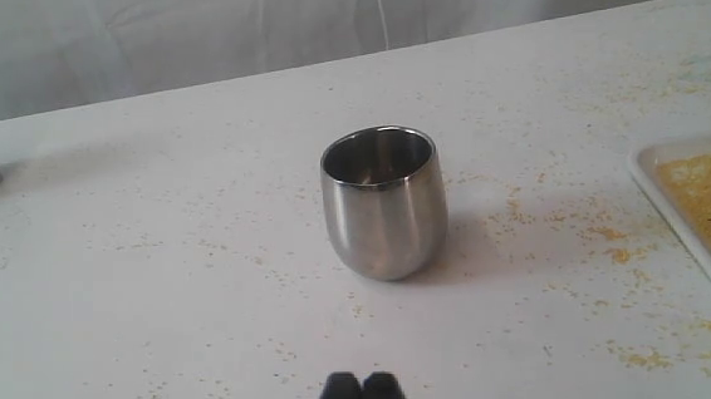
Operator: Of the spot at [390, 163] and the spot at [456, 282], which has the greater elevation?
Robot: The spot at [390, 163].
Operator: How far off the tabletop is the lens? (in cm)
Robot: 24.2cm.
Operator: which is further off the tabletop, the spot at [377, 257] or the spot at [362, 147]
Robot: The spot at [362, 147].
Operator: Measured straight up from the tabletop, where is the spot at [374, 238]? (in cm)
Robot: 4.0cm.
